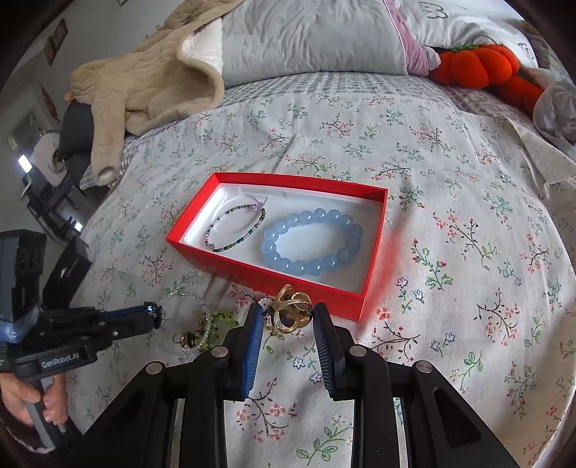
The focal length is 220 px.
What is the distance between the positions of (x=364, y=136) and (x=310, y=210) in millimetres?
223

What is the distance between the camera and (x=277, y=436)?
12.4 centimetres

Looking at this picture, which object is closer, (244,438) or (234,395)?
(234,395)

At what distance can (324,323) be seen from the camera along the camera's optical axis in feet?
0.32

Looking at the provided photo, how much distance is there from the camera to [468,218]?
180 mm

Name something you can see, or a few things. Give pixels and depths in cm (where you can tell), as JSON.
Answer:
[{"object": "gold ring", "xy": [291, 311]}, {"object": "red box", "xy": [370, 248]}, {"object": "blue bead bracelet", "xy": [355, 230]}, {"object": "thin beaded bracelet", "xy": [215, 230]}, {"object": "bed", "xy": [449, 172], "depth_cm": 22.1}, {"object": "clear bead bracelet", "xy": [202, 302]}]

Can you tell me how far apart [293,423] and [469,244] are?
226 mm

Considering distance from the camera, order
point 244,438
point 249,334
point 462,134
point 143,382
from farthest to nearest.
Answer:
point 462,134
point 244,438
point 249,334
point 143,382

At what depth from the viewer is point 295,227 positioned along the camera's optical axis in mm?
181

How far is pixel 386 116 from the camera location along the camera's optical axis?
0.30 m

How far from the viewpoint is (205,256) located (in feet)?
0.57

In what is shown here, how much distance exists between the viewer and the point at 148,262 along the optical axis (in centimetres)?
25.4

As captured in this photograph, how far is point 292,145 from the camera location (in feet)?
1.06

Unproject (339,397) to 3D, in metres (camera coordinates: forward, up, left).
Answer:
(0.064, -0.050, -0.017)

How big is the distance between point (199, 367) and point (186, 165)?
1.443 ft

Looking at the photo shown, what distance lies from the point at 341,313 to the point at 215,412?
128mm

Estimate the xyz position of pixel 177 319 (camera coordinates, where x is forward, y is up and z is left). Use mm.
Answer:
(209, -70, 119)

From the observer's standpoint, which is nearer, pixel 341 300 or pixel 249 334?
pixel 249 334
